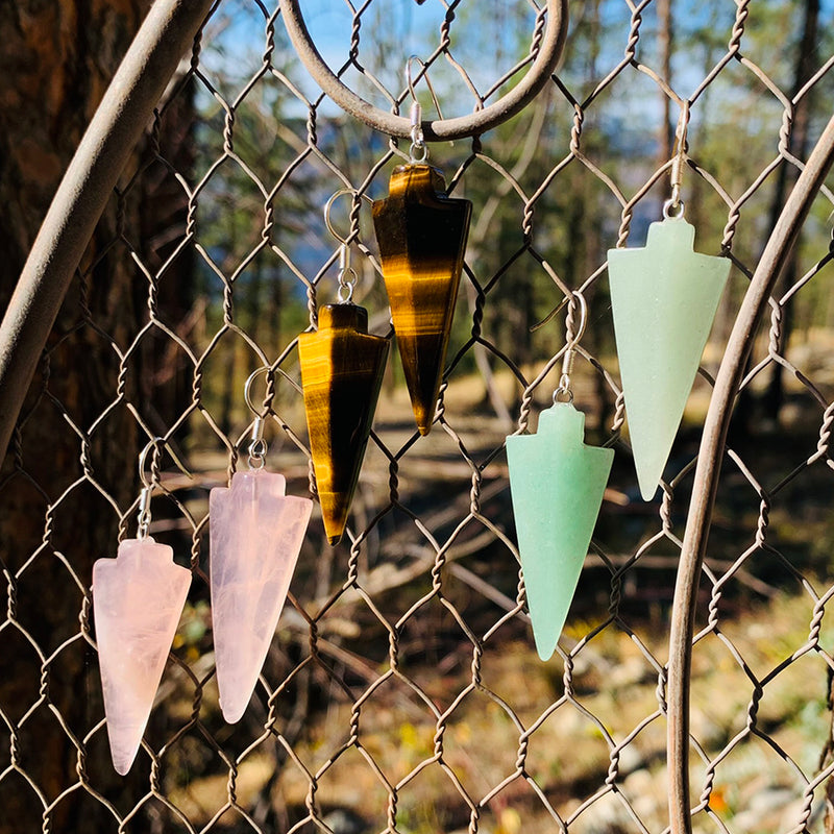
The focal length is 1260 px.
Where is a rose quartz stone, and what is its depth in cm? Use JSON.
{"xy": [250, 575], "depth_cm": 19.4}
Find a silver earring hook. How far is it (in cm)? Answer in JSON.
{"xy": [678, 166], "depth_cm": 17.0}
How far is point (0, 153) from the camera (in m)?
0.239
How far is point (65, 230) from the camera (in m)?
0.202
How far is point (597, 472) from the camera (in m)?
0.179
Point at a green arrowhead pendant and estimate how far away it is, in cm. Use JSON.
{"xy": [662, 334], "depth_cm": 17.3}
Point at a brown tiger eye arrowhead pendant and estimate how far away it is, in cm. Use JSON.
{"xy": [421, 274], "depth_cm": 17.8}
